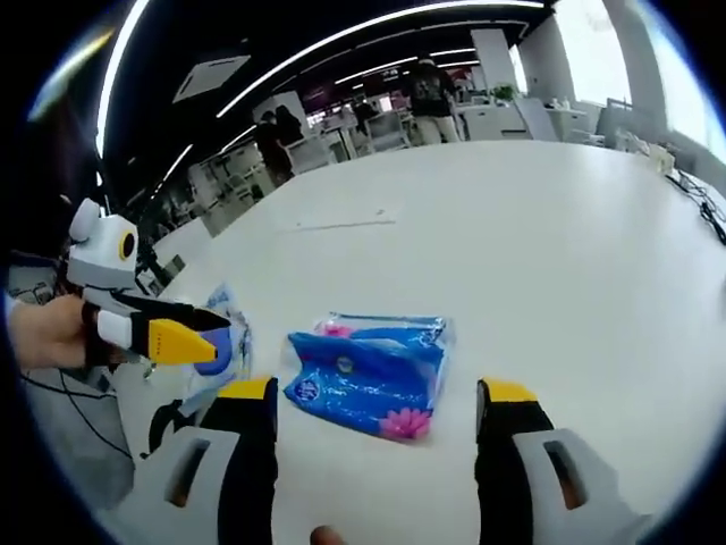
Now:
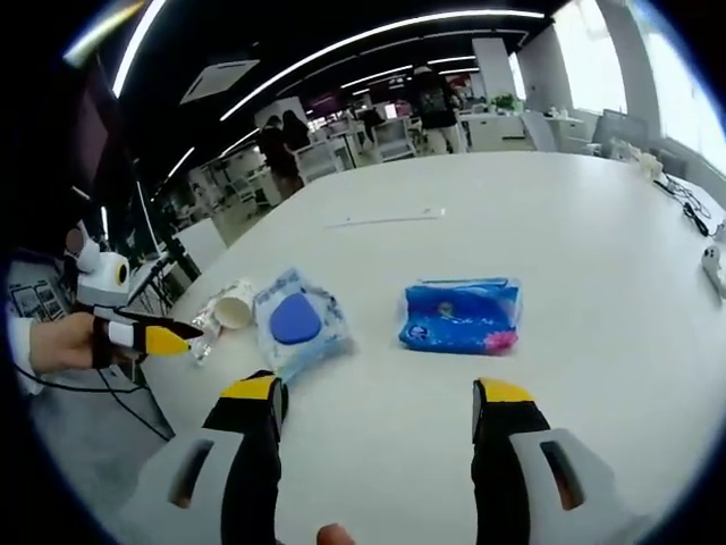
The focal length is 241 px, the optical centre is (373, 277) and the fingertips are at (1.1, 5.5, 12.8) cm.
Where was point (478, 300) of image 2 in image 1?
[387, 359]
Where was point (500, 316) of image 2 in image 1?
[418, 383]
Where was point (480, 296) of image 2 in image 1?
[390, 355]
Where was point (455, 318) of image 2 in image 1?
[355, 379]
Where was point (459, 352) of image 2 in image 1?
[354, 428]
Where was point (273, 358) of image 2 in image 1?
[187, 388]
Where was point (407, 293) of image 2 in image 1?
[292, 341]
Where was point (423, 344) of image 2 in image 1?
[311, 408]
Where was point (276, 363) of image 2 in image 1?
[187, 395]
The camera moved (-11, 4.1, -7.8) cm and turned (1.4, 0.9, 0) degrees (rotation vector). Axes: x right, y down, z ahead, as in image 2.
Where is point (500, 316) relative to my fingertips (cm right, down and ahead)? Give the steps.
In image 1: (418, 383)
Lens distortion: too large to triangulate
Depth ≈ 23.6 cm
Right of the camera ≈ 14.0 cm
Down from the camera ≈ 4.3 cm
Offset = (right, down, depth) − fingertips = (14.0, 4.3, 23.6) − (1.1, 5.5, 12.8) = (12.9, -1.2, 10.8) cm
If I closed now, would that point be between the fingertips? no
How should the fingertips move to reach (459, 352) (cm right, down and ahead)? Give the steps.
In image 1: (354, 428)
Lens distortion: too large to triangulate
Depth ≈ 23.6 cm
Right of the camera ≈ 9.2 cm
Down from the camera ≈ 8.0 cm
Offset = (right, down, depth) − fingertips = (9.2, 8.0, 23.6) − (1.1, 5.5, 12.8) = (8.1, 2.5, 10.8) cm
If I closed now, would that point be between the fingertips? no
